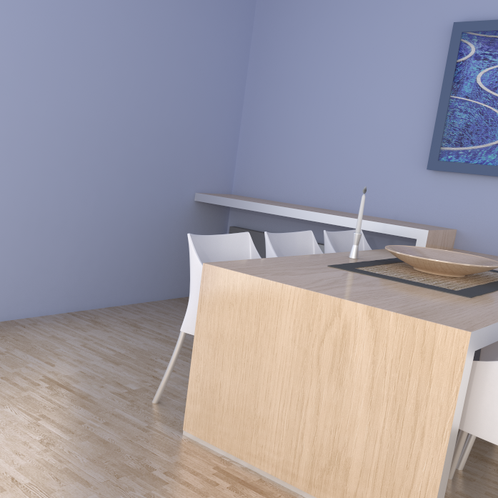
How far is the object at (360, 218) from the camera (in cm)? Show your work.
Opposite edges: (366, 187), (351, 258)
True span ≈ 34.6 cm
Span in the image = √((366 - 351)² + (258 - 187)²) = 73 px
Focal length ≈ 630 px
Distance = focal length × true span / span in the image = 630 × 34.6 / 73 = 298.6 cm
